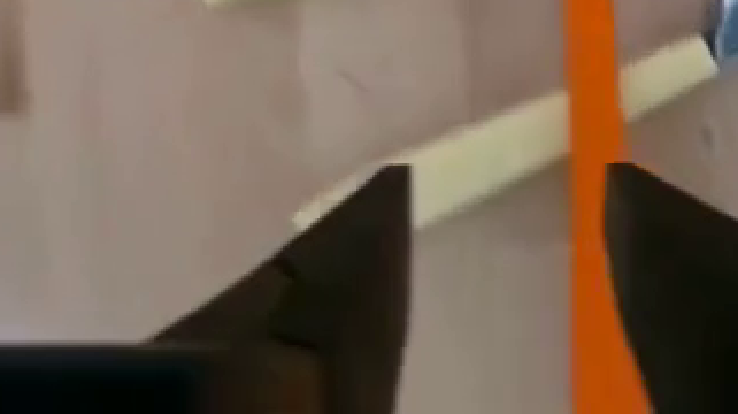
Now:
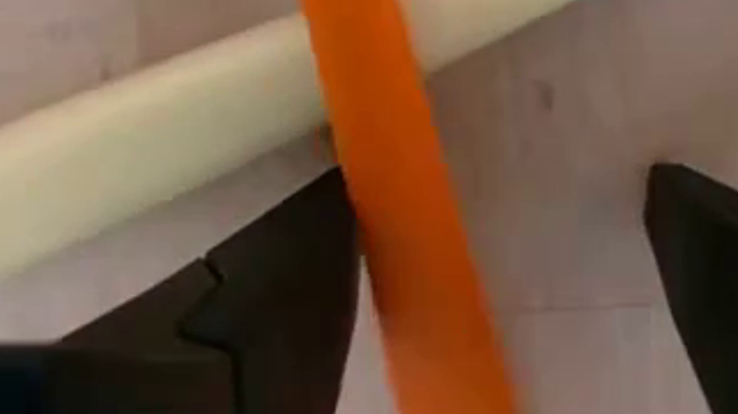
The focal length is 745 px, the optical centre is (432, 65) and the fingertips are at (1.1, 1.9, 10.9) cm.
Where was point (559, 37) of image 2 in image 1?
[712, 102]
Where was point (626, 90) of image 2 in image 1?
out of view
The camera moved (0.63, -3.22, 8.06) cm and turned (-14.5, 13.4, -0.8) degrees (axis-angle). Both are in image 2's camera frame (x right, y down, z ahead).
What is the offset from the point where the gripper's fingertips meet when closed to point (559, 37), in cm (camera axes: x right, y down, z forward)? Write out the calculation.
Same point in image 1: (712, 102)
Lens distortion: small
Corrected for the turn = (712, 102) rotated by (14.5, -13.4, 0.8) degrees = (529, -84)
Shift in y = -84 - 37 = -121 px
Pixels from centre = -84 - 65 = -149 px
Depth = (focal length * move down - pixels from centre * move ahead) / shift = (745 * (-3.22) - (-149) * 8.06) / (-121) = (-2398.9 - (-1200.94)) / (-121) = -1197.96 / (-121) = 9.9 cm
Right of the camera = (x - centre x) * depth / focal length = (559 - 432) * 9.9 / 745 = 1.7 cm
Down from the camera = (y - centre y) * depth / focal length = (37 - 65) * 9.9 / 745 = -0.4 cm
Offset = (right, down, depth) - fingertips = (1.7, -0.4, 9.9) - (1.1, 1.9, 10.9) = (0.6, -2.3, -1.0) cm
Between the fingers? no
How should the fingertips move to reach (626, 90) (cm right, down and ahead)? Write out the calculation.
Same point in image 1: out of view, so can't triangulate
Depth by eye: about 10.4 cm
Right of the camera = (x - centre x) * depth / focal length = (626 - 432) * 10.4 / 745 = 2.7 cm
Down from the camera = (y - centre y) * depth / focal length = (90 - 65) * 10.4 / 745 = 0.3 cm
Offset = (right, down, depth) - fingertips = (2.7, 0.3, 10.4) - (1.1, 1.9, 10.9) = (1.6, -1.6, -0.5) cm
Between the fingers? maybe
